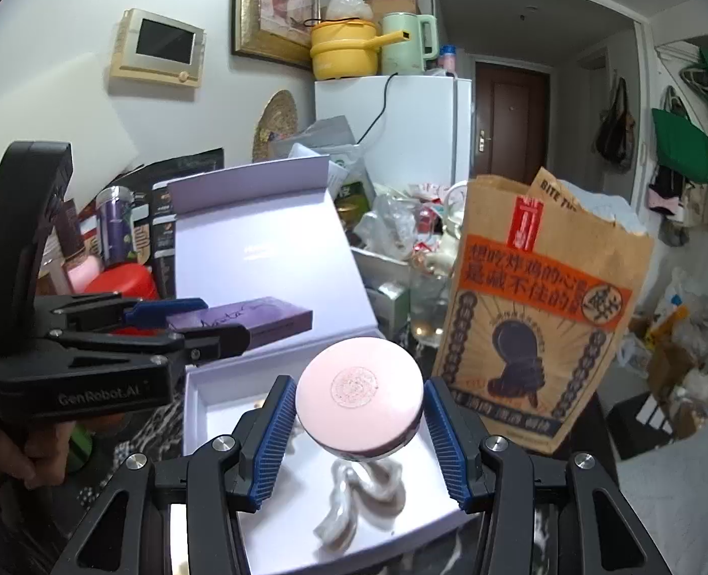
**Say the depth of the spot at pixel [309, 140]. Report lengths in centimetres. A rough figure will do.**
Approximately 56 centimetres.

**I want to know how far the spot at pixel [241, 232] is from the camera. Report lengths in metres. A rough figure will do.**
Approximately 0.38 metres.

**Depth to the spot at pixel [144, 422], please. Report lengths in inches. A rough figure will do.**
Approximately 11 inches.

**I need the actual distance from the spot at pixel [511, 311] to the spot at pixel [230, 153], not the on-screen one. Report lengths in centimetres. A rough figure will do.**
Approximately 76 centimetres.

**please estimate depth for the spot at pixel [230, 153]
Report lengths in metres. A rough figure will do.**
Approximately 0.71 metres.

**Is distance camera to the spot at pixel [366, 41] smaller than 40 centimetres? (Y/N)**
N.

